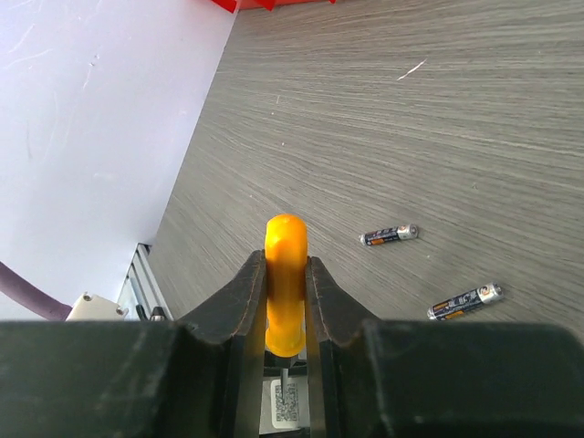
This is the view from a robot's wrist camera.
point column 516, row 371 distance from lens	3.1 centimetres
point column 256, row 129 to point column 478, row 221 dist	30.3 centimetres
depth of point column 478, row 221	20.8 centimetres
point column 161, row 276 or point column 256, row 129 in front	point column 256, row 129
